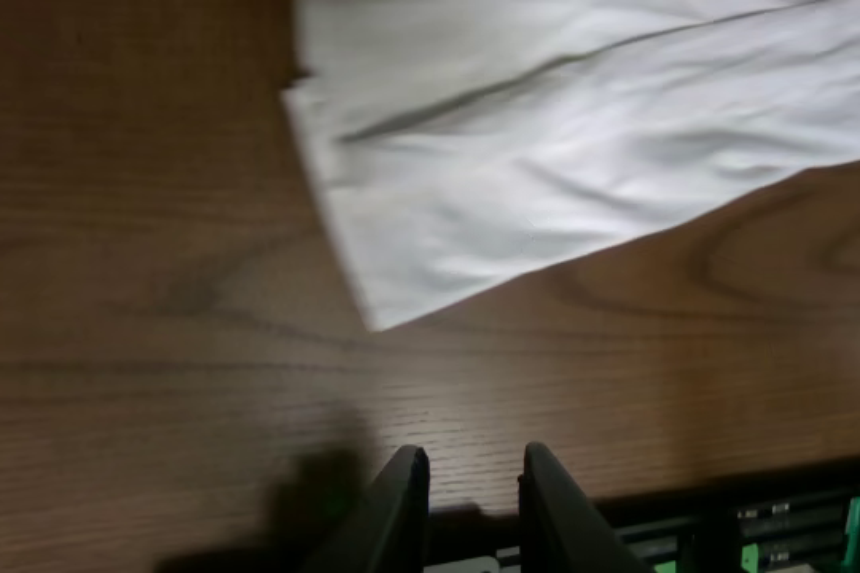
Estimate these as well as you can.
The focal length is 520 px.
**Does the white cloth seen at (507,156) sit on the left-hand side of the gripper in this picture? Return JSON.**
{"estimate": false}

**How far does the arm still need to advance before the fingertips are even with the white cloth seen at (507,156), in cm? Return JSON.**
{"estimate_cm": 20.8}

